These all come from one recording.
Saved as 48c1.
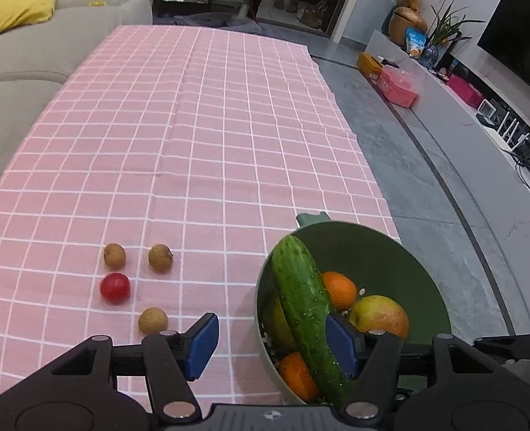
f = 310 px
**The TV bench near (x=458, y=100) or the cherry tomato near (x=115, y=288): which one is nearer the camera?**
the cherry tomato

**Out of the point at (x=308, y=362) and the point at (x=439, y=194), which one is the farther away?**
the point at (x=439, y=194)

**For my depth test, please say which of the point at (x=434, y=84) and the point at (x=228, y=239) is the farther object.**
the point at (x=434, y=84)

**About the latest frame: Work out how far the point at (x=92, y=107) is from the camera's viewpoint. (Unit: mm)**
around 460 mm

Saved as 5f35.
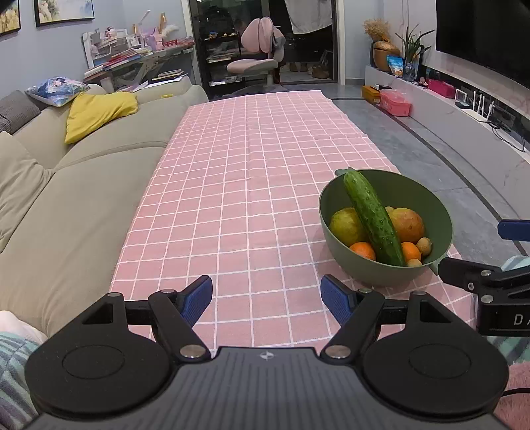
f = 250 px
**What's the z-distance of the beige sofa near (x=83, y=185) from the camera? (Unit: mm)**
around 588 mm

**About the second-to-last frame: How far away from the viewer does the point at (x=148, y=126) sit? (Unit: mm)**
around 450 mm

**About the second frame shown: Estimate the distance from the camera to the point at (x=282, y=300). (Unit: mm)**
around 310 mm

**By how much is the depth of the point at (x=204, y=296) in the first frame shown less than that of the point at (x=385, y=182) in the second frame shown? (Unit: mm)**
72 mm

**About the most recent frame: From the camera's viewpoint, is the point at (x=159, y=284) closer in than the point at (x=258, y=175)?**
yes

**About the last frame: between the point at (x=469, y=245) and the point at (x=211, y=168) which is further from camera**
the point at (x=469, y=245)

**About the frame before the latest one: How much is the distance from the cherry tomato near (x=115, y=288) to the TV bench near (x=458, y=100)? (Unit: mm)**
around 1947 mm

